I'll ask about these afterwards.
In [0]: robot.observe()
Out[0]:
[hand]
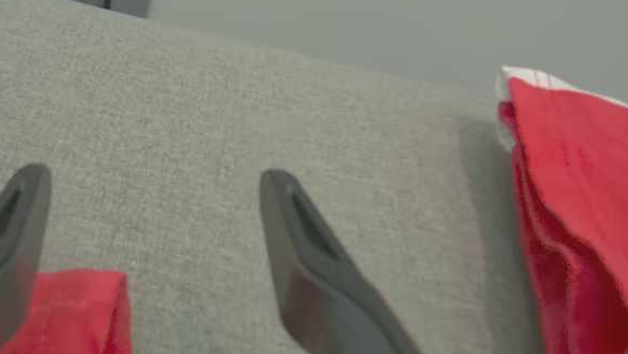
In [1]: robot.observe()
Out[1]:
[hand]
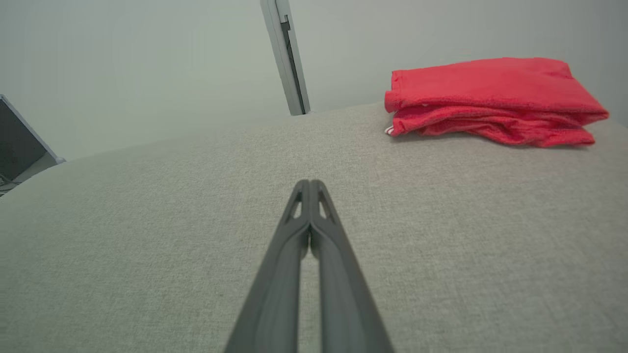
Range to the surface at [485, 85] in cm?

Somewhere near 26.0 cm.

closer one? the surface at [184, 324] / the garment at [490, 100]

The nearer one is the surface at [184, 324].

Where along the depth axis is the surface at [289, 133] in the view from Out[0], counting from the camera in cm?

20.2 cm.

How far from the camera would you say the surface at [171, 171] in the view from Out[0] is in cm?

Roughly 16.5 cm.

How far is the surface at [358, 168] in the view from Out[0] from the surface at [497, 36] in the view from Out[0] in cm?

About 41.5 cm apart.

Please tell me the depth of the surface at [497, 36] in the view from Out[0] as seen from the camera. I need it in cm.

Estimated at 56.4 cm.

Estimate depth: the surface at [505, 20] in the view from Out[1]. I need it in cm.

About 55.6 cm from the camera.

